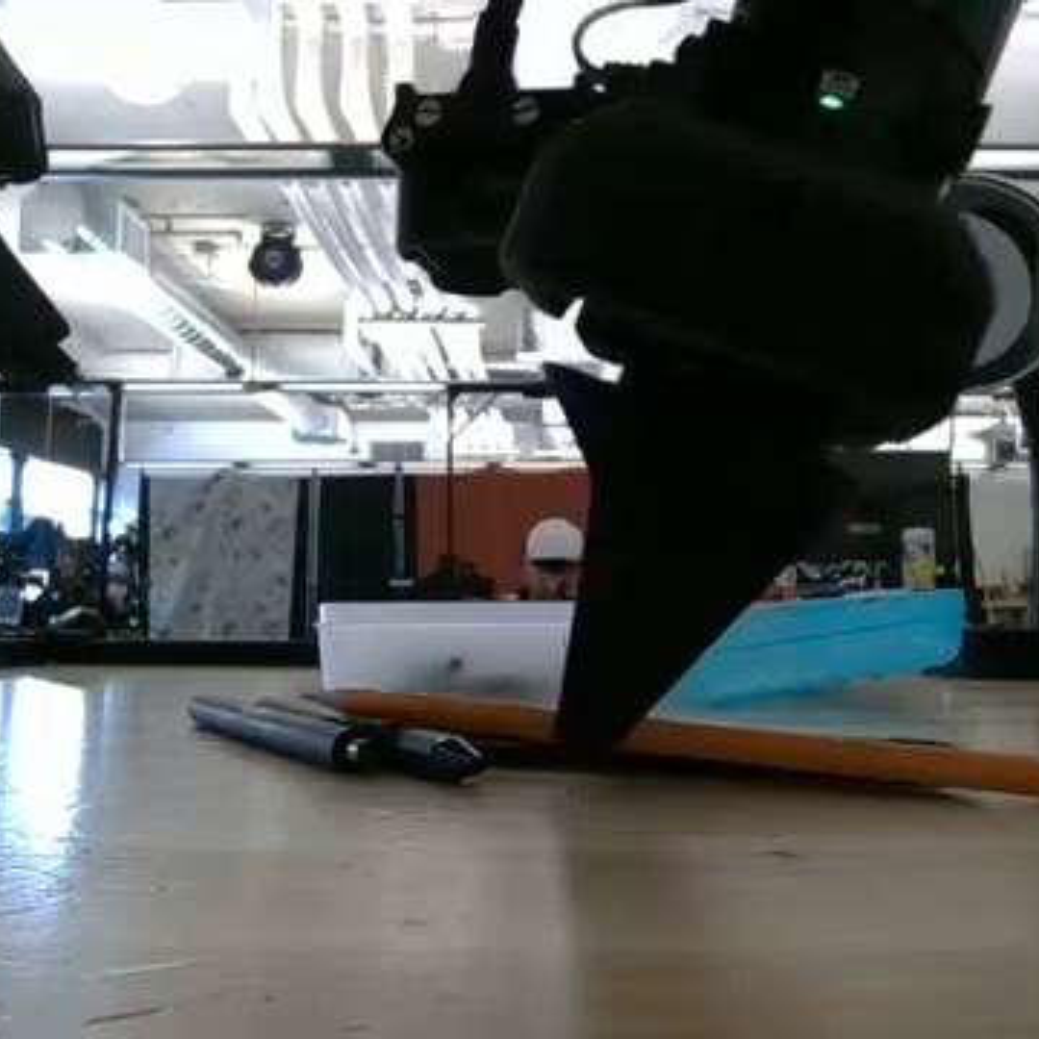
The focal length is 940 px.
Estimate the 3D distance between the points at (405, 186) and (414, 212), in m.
0.006
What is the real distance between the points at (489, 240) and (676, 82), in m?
0.05
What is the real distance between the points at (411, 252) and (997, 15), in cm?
12.6
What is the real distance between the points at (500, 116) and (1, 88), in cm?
28.6
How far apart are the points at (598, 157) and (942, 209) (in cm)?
4.1
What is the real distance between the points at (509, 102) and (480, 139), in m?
0.009
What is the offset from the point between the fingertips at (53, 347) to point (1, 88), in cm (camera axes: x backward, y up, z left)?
-2.2, 10.2, 3.1
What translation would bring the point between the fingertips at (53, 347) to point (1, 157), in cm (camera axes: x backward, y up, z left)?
-4.8, 8.6, 4.7
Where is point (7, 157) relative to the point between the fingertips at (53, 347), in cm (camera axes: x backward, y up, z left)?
-4.9, 8.6, 4.6
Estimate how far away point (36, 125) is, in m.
0.38
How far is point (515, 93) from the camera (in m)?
0.17
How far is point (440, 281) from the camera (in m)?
0.23
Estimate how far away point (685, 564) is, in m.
0.18
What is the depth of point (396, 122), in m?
0.18
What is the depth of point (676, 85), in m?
0.18
